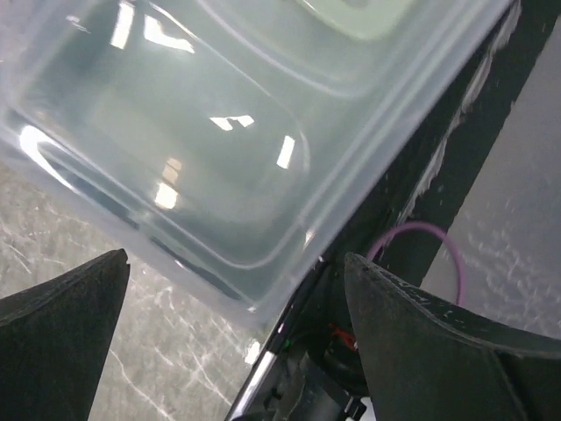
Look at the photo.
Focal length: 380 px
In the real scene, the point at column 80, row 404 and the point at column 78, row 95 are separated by 0.329 m, point to point.
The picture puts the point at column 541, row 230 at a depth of 0.456 m.
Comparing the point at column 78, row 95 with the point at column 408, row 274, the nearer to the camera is the point at column 78, row 95.
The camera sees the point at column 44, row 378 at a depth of 0.083 m.
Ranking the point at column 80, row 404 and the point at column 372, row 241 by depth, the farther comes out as the point at column 372, row 241.
